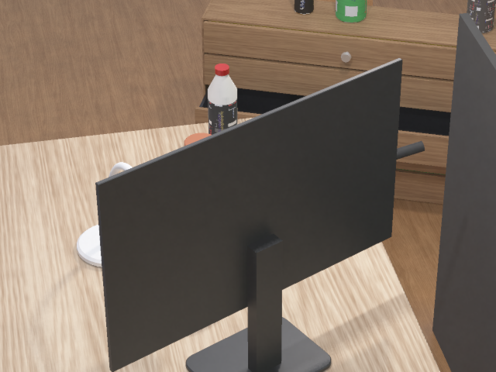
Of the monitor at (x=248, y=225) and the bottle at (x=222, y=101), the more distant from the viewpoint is the bottle.
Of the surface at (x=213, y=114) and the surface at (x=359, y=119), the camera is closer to the surface at (x=359, y=119).
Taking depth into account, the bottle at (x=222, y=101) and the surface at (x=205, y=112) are 3 feet apart.
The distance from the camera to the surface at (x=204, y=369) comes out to 9 feet.
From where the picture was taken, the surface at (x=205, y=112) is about 14 feet away.
